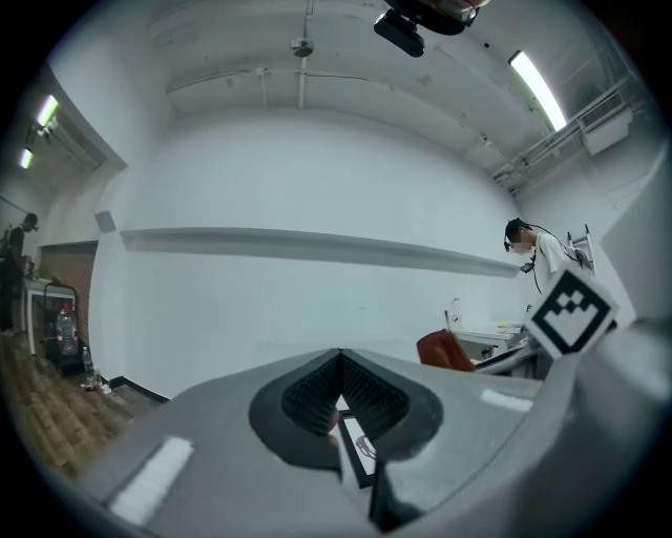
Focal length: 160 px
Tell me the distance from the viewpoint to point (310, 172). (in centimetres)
The depth of point (310, 172) is 108.7 cm.
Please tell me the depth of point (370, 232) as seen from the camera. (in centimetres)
Looking through the camera, point (370, 232) is about 109.1 cm away.
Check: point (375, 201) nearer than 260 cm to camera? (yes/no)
Yes.
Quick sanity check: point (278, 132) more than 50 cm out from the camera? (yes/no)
Yes.
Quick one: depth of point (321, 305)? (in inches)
In camera coordinates, point (321, 305) has a depth of 41.6 in.
